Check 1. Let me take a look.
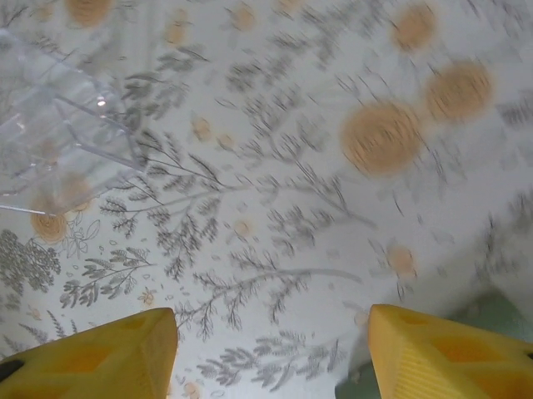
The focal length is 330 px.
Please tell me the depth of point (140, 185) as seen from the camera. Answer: ~22.7 centimetres
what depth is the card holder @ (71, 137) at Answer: ~24.2 centimetres
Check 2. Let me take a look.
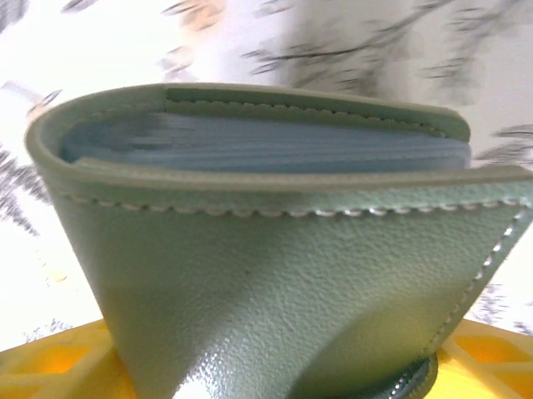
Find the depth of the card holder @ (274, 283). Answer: ~4.9 centimetres
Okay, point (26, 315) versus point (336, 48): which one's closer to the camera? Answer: point (336, 48)
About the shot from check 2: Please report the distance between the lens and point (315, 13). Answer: ~8.3 centimetres
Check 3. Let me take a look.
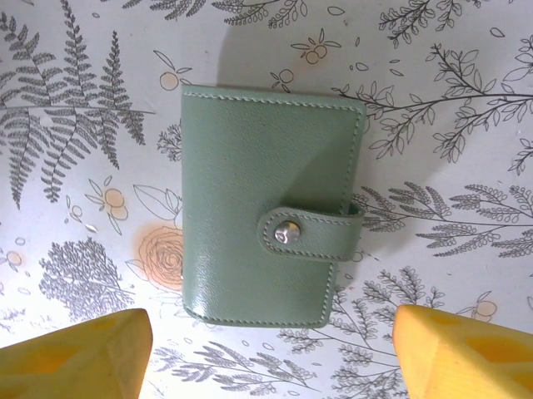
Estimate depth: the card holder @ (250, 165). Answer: ~12.8 centimetres
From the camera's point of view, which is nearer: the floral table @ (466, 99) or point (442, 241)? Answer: the floral table @ (466, 99)
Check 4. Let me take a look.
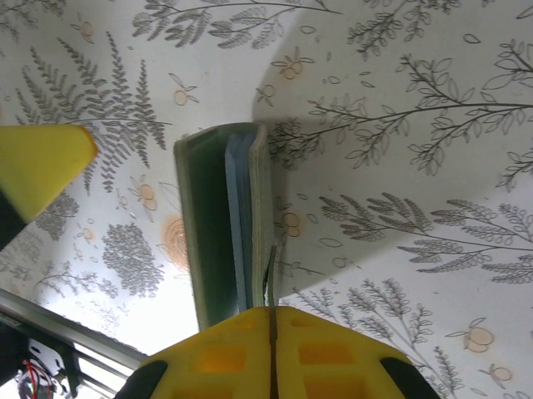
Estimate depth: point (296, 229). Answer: ~16.8 centimetres
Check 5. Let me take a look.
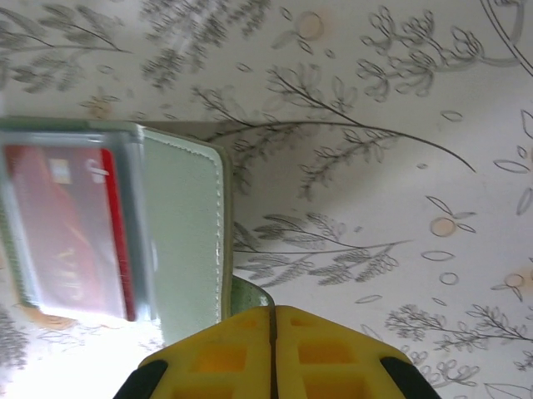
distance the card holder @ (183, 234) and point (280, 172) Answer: ~5.1 centimetres
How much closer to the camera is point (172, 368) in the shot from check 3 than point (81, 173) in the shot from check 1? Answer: 4.3 centimetres
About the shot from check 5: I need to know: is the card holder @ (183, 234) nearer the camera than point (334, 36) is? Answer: no
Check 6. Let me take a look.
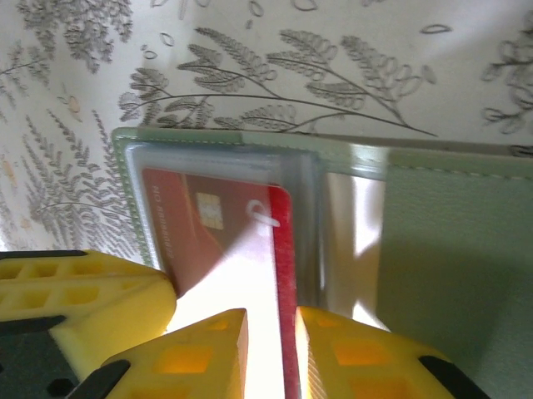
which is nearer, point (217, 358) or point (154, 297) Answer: point (217, 358)
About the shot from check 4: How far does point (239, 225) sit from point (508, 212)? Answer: ~10.6 centimetres
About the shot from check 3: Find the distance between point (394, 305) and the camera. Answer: ~16.5 centimetres
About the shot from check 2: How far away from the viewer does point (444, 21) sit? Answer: ~8.0 centimetres
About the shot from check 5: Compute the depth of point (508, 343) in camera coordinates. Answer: ~13.3 centimetres
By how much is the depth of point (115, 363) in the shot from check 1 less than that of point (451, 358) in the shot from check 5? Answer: 7.8 centimetres
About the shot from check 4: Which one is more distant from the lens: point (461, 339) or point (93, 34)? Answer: point (93, 34)
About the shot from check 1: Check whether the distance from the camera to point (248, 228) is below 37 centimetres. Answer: yes
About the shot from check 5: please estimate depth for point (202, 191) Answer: ~13.3 centimetres
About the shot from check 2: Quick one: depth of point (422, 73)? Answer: ~8.6 centimetres
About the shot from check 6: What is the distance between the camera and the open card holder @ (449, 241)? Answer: ~7.0 centimetres
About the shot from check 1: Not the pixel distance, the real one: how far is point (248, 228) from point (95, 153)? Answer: ~12.9 centimetres
